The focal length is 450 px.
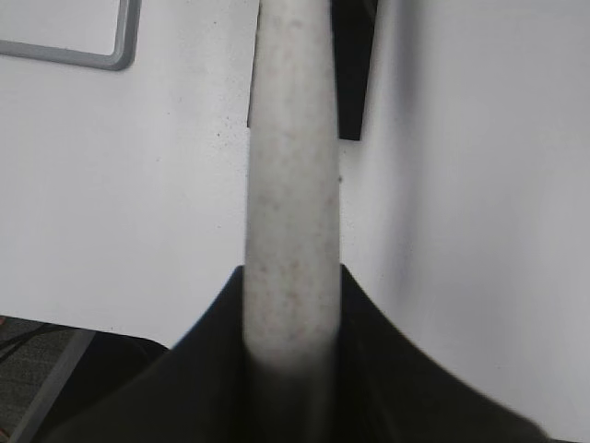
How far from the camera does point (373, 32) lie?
29.8cm

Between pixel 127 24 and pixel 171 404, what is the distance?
304 mm

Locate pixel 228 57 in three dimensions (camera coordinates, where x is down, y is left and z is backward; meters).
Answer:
(-0.100, 0.047, -0.309)

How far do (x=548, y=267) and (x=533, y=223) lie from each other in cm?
3.1

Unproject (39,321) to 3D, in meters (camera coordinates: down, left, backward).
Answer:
(0.087, 0.191, -0.339)

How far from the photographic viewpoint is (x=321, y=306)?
83 mm

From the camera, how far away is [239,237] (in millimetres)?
319

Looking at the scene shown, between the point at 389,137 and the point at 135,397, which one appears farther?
the point at 389,137

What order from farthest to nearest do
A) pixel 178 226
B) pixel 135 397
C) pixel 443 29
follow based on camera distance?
pixel 178 226 > pixel 443 29 > pixel 135 397

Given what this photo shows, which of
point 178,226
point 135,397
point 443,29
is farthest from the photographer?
point 178,226

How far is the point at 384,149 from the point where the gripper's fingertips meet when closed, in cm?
20.3

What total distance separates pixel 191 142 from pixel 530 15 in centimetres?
23.6

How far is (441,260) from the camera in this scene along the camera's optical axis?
1.011 ft

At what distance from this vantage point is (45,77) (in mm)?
321

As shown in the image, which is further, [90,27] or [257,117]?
[90,27]

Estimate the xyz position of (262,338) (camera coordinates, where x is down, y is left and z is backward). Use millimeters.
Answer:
(24, 6, -83)

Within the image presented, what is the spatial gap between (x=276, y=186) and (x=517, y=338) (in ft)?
0.951

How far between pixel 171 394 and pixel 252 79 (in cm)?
27.2

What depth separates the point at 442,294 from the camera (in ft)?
1.017

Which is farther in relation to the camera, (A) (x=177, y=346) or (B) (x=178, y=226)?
(B) (x=178, y=226)

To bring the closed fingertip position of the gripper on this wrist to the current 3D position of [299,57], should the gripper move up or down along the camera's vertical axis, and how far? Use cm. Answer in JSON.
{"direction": "up", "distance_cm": 5.2}

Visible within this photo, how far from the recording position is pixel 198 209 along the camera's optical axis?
320 mm

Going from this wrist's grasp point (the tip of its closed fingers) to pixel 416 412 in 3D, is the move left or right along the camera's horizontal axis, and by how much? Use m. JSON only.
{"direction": "right", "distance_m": 0.017}

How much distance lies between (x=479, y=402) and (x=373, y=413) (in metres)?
0.015

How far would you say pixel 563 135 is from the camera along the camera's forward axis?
29.3cm

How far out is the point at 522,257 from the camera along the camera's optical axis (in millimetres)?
303

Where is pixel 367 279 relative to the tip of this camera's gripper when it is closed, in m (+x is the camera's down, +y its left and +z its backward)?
(0.026, -0.050, -0.193)
